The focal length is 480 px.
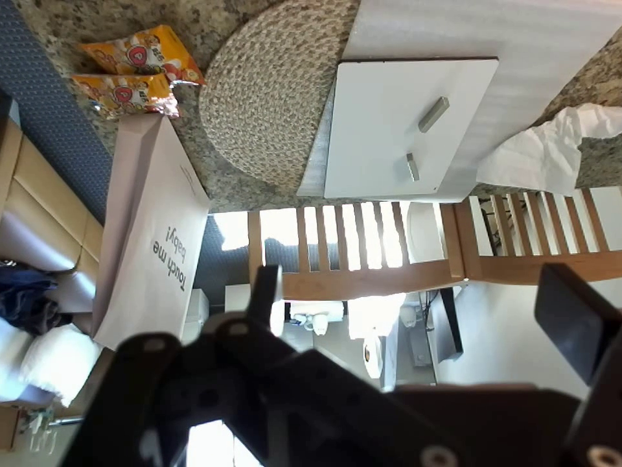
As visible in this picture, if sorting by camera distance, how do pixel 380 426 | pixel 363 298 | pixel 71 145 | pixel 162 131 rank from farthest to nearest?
pixel 71 145 > pixel 363 298 > pixel 162 131 > pixel 380 426

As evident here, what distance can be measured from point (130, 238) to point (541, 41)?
1.718ft

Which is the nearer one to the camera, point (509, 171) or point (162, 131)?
point (162, 131)

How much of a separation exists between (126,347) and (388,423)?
2.43 inches

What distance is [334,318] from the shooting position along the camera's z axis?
3.645 metres

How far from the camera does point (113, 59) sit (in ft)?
1.720

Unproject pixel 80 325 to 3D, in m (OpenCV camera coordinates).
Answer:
(-1.318, 0.529, 2.757)

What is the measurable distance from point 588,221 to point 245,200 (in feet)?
2.534

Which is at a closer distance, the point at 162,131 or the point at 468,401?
the point at 468,401

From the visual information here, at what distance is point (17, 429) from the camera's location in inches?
129.96

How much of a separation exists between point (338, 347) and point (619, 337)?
12.513ft

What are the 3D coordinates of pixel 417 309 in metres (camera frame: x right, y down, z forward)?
(0.766, 0.547, 3.391)

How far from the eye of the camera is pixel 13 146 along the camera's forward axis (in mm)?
1811

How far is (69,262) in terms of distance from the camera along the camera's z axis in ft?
7.054

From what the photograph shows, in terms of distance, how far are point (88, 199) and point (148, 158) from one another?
1.981 m

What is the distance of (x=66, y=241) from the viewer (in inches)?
83.97

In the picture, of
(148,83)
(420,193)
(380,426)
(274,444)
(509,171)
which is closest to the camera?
(380,426)

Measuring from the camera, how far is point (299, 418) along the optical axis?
0.096 meters

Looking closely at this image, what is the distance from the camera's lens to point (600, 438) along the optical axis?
0.071 metres

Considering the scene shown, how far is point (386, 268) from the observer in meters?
1.013

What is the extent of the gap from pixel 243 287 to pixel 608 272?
108.39 inches

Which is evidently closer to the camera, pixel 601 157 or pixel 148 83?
pixel 148 83

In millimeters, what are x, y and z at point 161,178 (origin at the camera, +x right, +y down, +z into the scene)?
(-193, -71, 619)
